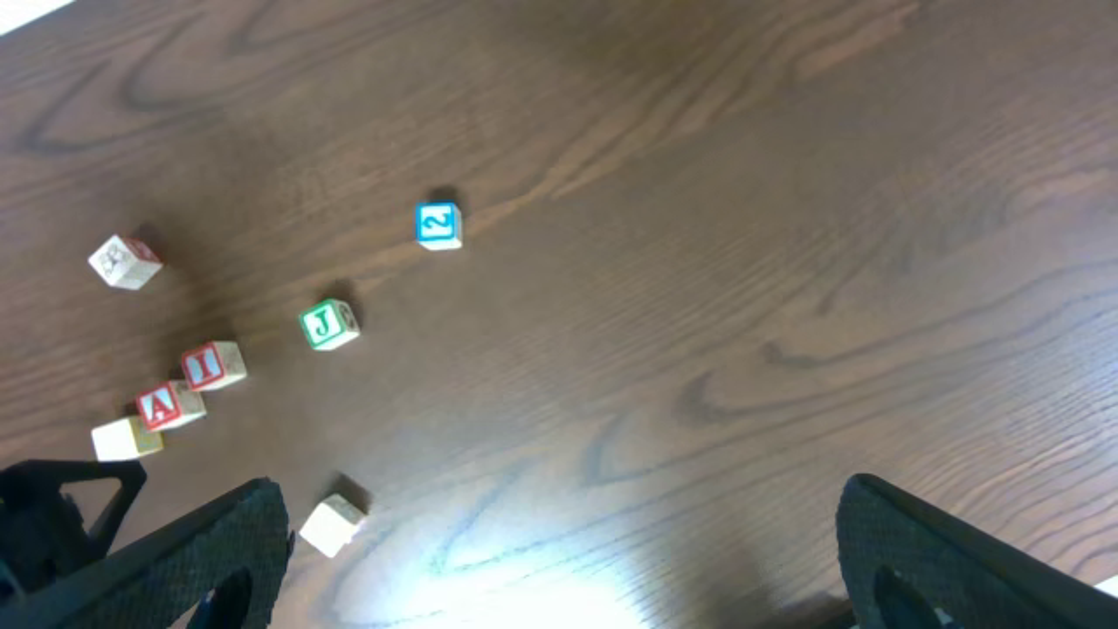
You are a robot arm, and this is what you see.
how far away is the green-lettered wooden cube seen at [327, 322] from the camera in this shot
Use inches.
17.0 inches
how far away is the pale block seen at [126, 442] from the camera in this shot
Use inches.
16.9 inches
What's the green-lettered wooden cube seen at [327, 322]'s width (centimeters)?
3.7 centimeters
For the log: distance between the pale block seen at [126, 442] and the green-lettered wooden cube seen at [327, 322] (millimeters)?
180 millimeters
